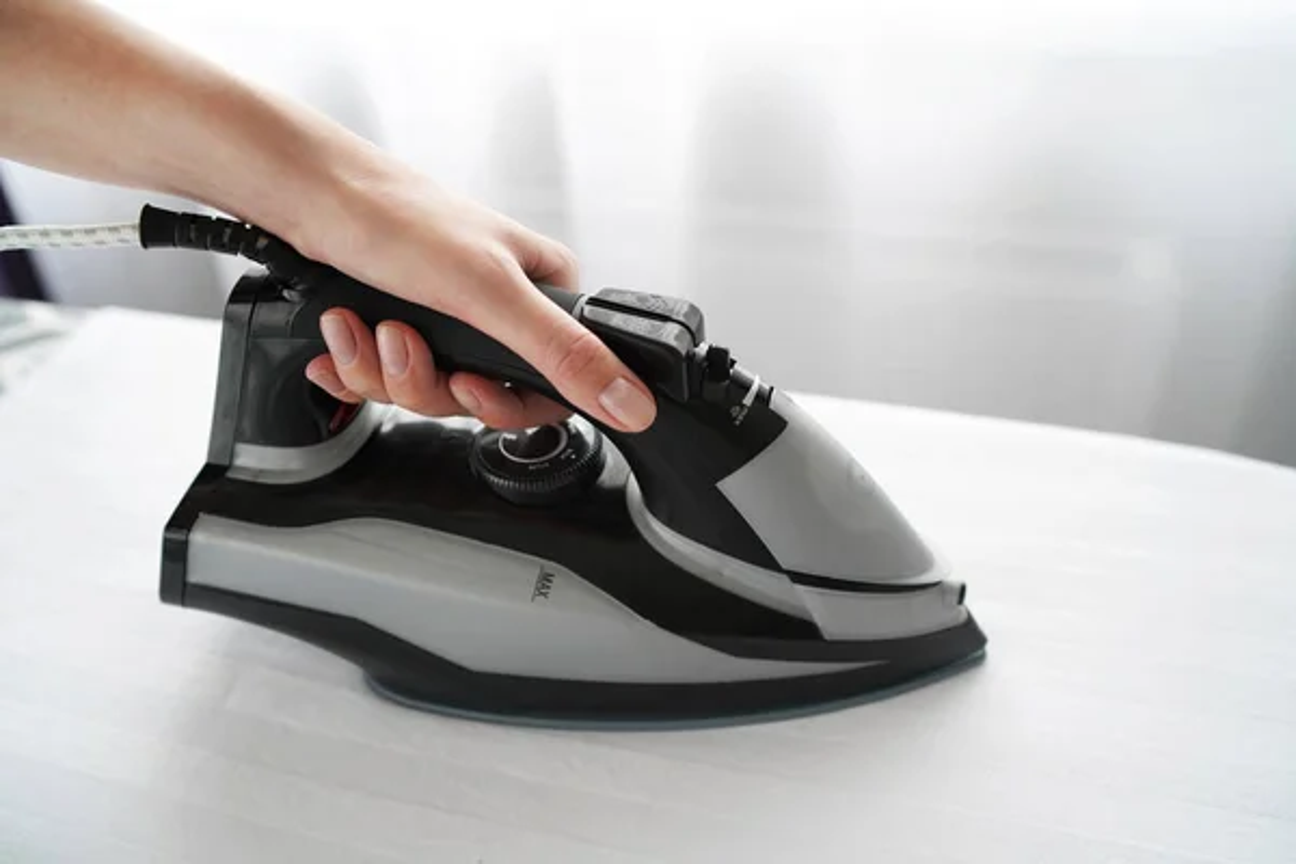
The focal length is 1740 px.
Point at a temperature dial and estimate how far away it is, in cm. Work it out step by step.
Location: (538, 461)
Endpoints: (474, 465), (601, 459)
Span in pixels = sqrt((601 - 474)^2 + (465 - 459)^2) = 127 px
Real span: about 4.5 cm
Depth = focal length * real span / span in pixels = 1740 * 4.5 / 127 = 61.7 cm
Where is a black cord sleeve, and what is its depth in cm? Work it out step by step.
Location: (227, 243)
Endpoints: (141, 217), (327, 271)
Span in pixels = sqrt((327 - 141)^2 + (271 - 217)^2) = 194 px
Real span: about 6.6 cm
Depth = focal length * real span / span in pixels = 1740 * 6.6 / 194 = 59.2 cm
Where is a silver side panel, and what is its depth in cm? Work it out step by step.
Location: (461, 601)
Endpoints: (189, 543), (856, 666)
Span in pixels = sqrt((856 - 189)^2 + (666 - 543)^2) = 678 px
Real span: about 23.3 cm
Depth = focal length * real span / span in pixels = 1740 * 23.3 / 678 = 59.8 cm
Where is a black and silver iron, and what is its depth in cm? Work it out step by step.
Location: (549, 525)
Endpoints: (212, 441), (983, 636)
Span in pixels = sqrt((983 - 212)^2 + (636 - 441)^2) = 795 px
Real span: about 27.2 cm
Depth = focal length * real span / span in pixels = 1740 * 27.2 / 795 = 59.5 cm
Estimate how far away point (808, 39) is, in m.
0.78
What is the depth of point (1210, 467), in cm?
68.3
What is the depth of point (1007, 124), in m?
0.79
